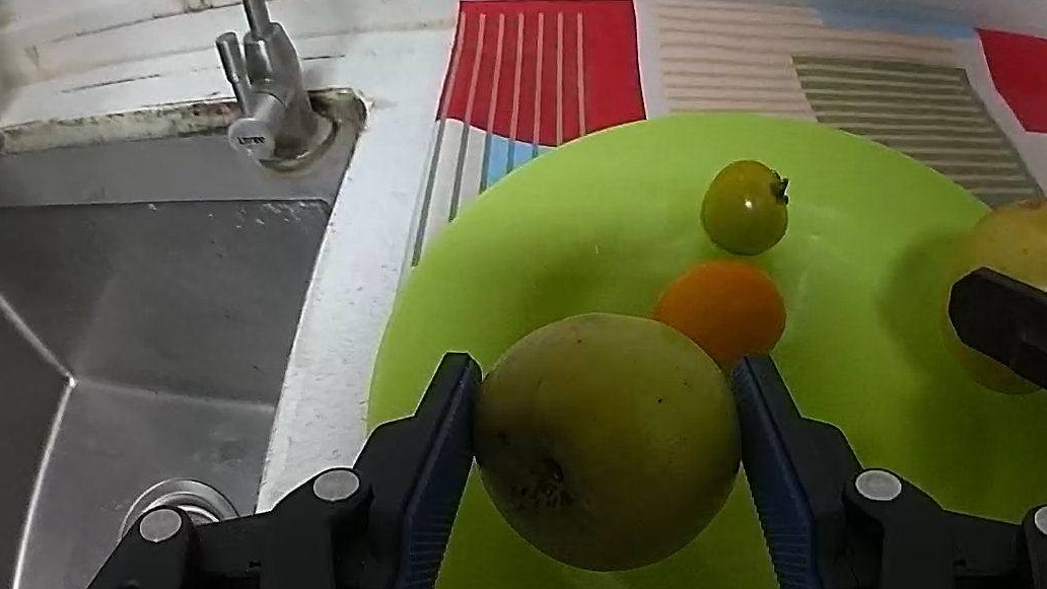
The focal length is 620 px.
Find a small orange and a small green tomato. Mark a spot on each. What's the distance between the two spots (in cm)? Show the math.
Small orange: pixel (722, 313), depth ≈ 15.8 cm
Small green tomato: pixel (746, 205), depth ≈ 19.0 cm
Offset in the image plane ≈ 3.1 cm
Depth offset = 19.0 - 15.8 = 3.2 cm
Distance = sqrt(offset in the image plane^2 + depth offset^2) = sqrt(3.1^2 + 3.2^2) = 4.5 cm
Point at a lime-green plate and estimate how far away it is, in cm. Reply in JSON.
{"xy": [573, 250], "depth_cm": 19.3}
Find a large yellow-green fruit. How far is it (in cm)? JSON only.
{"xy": [609, 438], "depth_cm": 9.2}
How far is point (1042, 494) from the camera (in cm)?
13.2
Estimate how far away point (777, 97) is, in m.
0.277
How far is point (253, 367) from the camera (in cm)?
33.2
